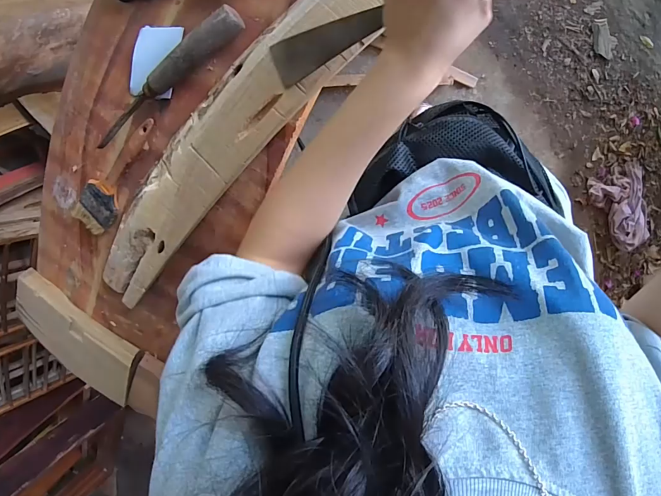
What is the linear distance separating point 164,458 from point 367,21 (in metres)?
0.348

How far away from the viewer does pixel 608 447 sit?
14.4 cm

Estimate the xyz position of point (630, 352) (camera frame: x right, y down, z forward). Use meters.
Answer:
(0.175, 0.063, 0.172)

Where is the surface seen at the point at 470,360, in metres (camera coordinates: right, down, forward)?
(0.078, 0.064, 0.203)

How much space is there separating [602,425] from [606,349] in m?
0.044

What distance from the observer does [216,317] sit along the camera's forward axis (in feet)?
0.823

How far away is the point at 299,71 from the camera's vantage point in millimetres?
330

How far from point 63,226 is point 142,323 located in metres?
0.181

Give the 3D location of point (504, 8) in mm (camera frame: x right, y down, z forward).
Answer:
(552, -801, 1007)

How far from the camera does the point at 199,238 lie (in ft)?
1.436

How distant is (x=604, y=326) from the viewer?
0.178m

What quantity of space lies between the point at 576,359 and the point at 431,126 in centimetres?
26.7

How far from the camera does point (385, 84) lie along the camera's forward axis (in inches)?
10.44

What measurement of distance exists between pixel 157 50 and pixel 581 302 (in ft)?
1.479

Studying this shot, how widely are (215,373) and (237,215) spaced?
0.850 ft

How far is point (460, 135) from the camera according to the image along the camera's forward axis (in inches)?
13.99

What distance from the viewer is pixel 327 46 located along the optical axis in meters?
0.309

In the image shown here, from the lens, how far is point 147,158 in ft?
1.339
